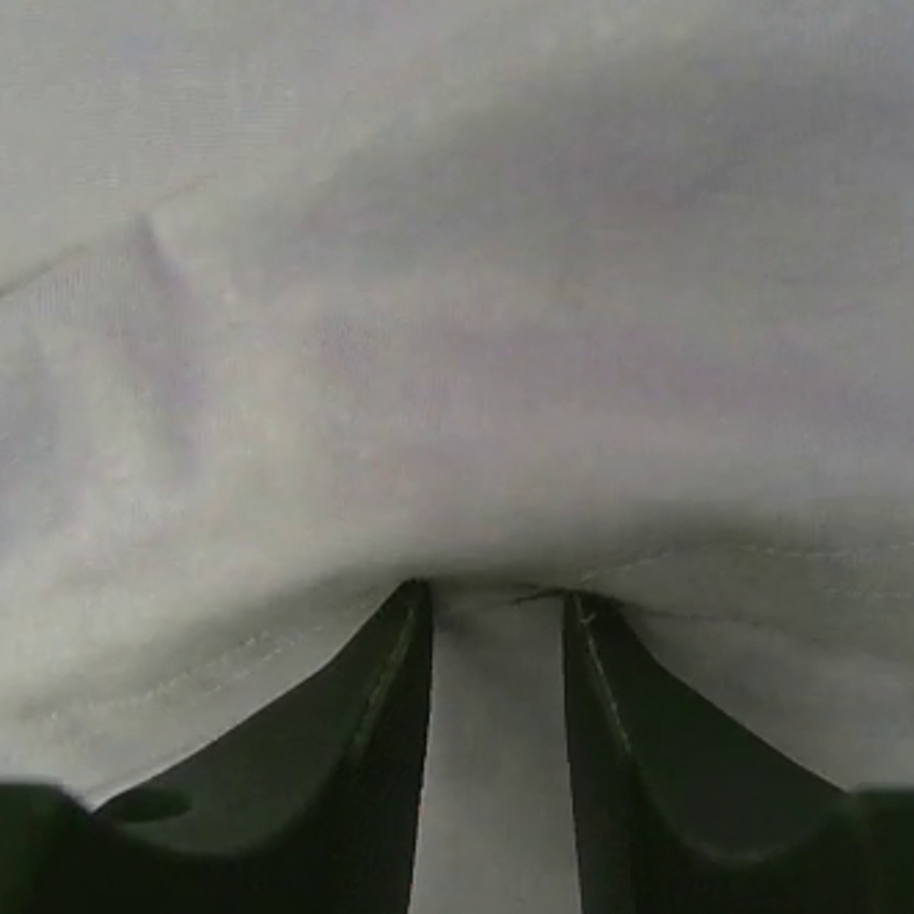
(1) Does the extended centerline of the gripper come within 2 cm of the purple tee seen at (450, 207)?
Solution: no
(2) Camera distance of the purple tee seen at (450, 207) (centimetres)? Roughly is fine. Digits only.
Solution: 14
